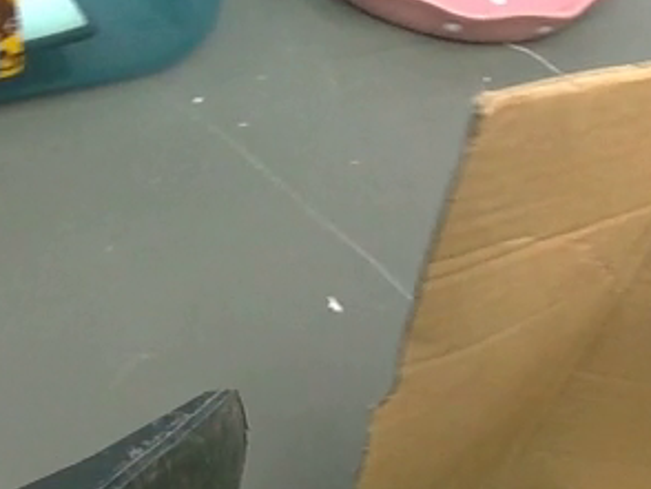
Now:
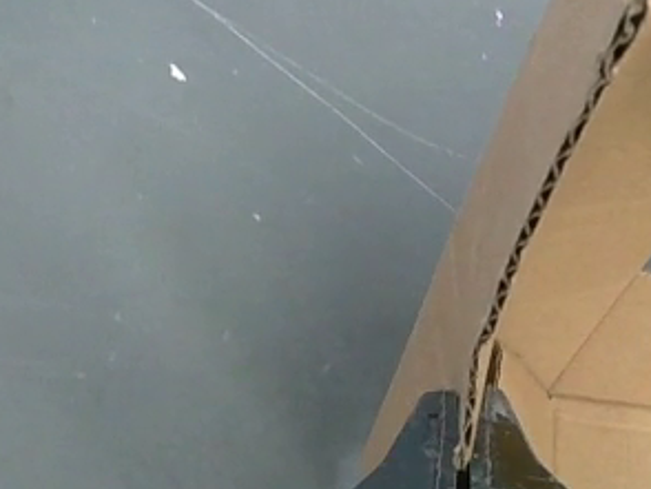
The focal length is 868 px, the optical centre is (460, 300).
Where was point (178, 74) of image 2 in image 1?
[334, 305]
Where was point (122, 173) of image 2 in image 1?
[279, 384]
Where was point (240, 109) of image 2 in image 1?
[383, 339]
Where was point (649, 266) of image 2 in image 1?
out of view
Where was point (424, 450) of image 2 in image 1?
on the gripper
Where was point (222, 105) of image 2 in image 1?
[368, 334]
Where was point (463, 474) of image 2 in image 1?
on the gripper
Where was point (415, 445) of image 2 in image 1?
on the gripper
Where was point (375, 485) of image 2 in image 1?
on the gripper
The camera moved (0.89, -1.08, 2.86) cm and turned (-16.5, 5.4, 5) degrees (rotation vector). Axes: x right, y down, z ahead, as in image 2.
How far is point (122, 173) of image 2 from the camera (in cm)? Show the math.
Same point in image 1: (279, 384)
Lens distortion: small
With the camera's turn undone = (279, 384) rotated by (16.5, -5.4, -5) degrees = (186, 151)
Disparity in x = 186 - 122 = 64 px
Pixels from centre = 186 - 460 = -274 px
Depth = (focal length * move right - pixels from centre * move ahead) / disparity = (868 * 0.89 - (-274) * 2.86) / 64 = (772.52 - (-783.64)) / 64 = 1556.16 / 64 = 24.3 cm
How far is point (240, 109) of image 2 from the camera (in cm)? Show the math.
Same point in image 1: (383, 339)
Lens distortion: small
With the camera's turn undone = (383, 339) rotated by (16.5, -5.4, -5) degrees = (288, 94)
Disparity in x = 288 - 240 = 48 px
Pixels from centre = 288 - 460 = -172 px
Depth = (focal length * move right - pixels from centre * move ahead) / disparity = (868 * 0.89 - (-172) * 2.86) / 48 = (772.52 - (-491.92)) / 48 = 1264.44 / 48 = 26.3 cm
